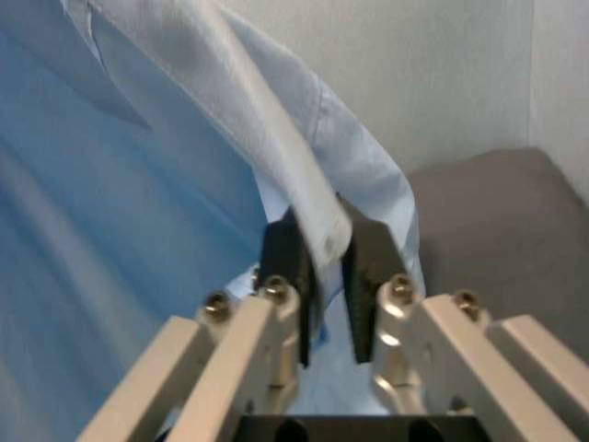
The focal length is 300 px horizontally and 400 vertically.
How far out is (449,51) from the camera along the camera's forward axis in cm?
42.6

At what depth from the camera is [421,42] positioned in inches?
16.81

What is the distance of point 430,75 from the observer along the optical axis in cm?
44.5
